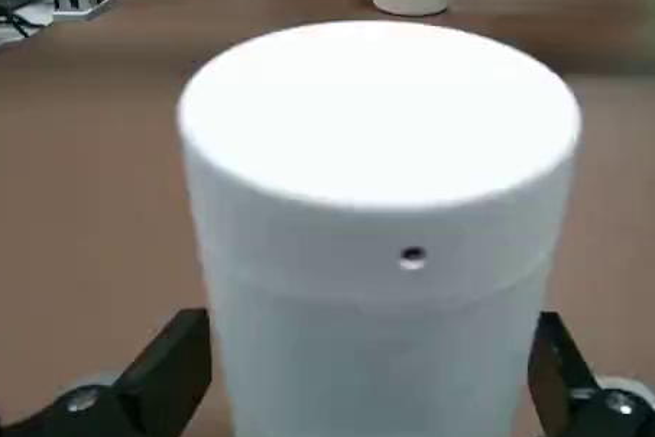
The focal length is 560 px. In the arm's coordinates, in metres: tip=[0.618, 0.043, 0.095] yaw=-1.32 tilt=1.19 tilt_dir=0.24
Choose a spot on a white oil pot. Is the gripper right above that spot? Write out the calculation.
White oil pot: pixel (380, 248)
Going straight down, the gripper lands at: (373, 320)
Gap right in the image ≈ 0.005 m
Gap up in the image ≈ -0.053 m (measured parallel to the ground, though from here the point appears above the landing spot)
Image right, in the arm's axes = (cos(yaw), sin(yaw)) = (cos(-1.32), sin(-1.32)) = (0.248, -0.969)
Image up, in the arm's axes = (-sin(yaw), cos(yaw)) = (0.969, 0.248)
Move = gap right × image right + gap up × image up = 0.005 × (0.248, -0.969) + (-0.053) × (0.969, 0.248) = (-0.050, -0.018) m
Goal = tip + move = (0.618, 0.043) + (-0.050, -0.018) = (0.568, 0.025) m
Distance to move = √((-0.050)² + (-0.018)²) = 0.053 m
Lined up (within 0.02 m)? 0.053 ≥ 0.02, so no
